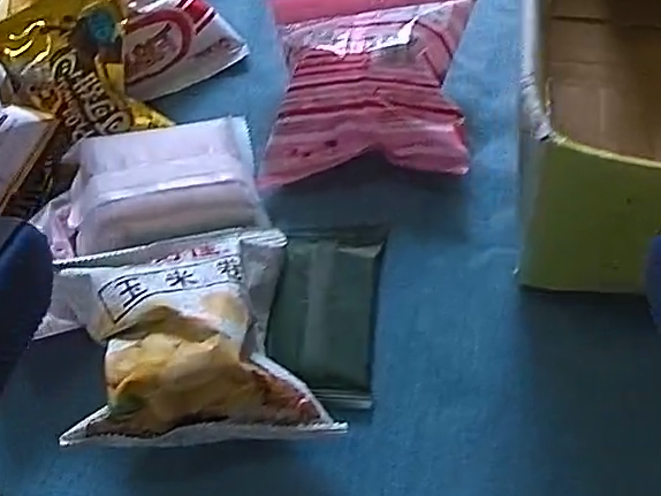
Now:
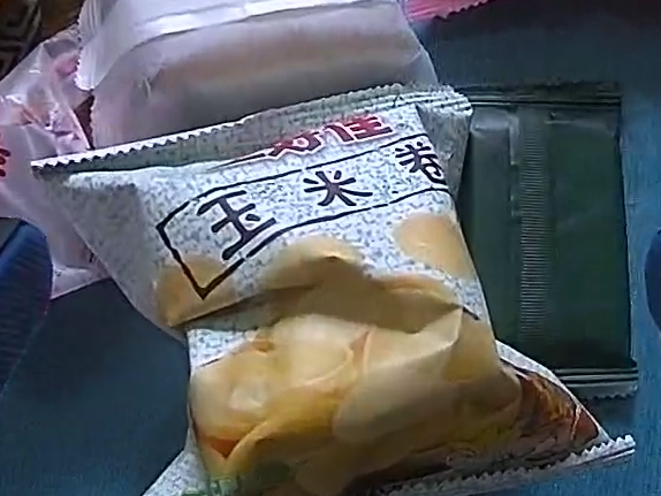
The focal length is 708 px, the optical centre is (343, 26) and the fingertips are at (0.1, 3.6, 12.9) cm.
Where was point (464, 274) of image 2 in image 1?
[231, 319]
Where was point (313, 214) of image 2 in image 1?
[165, 289]
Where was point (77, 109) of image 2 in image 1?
[69, 238]
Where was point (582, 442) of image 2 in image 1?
[307, 418]
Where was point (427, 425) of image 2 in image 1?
[209, 387]
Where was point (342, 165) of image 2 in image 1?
[188, 268]
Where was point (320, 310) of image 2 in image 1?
[163, 331]
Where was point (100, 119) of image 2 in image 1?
[80, 244]
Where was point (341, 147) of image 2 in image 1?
[190, 260]
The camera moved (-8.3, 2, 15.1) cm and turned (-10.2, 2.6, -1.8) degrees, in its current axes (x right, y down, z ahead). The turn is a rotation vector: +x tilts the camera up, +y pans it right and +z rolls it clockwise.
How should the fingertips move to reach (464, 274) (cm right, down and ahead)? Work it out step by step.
Match in image 1: (231, 319)
Lens distortion: too large to triangulate
Depth by eye ~ 12.7 cm
Right of the camera ~ 2.3 cm
Down from the camera ~ 4.7 cm
From the fingertips = (right, down, depth) - fingertips = (2.3, 4.7, 12.7) - (0.1, 3.6, 12.9) = (2.2, 1.1, -0.2) cm
Would the fingertips close on that exact spot? maybe
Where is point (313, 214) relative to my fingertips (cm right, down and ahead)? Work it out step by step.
Match in image 1: (165, 289)
Lens distortion: too large to triangulate
Depth by eye ~ 13.1 cm
Right of the camera = (x - centre x) * depth / focal length = (313 - 343) * 13.1 / 708 = -0.6 cm
Down from the camera = (y - centre y) * depth / focal length = (214 - 26) * 13.1 / 708 = 3.5 cm
From the fingertips = (right, down, depth) - fingertips = (-0.6, 3.5, 13.1) - (0.1, 3.6, 12.9) = (-0.7, -0.1, 0.2) cm
Would the fingertips close on that exact spot? yes
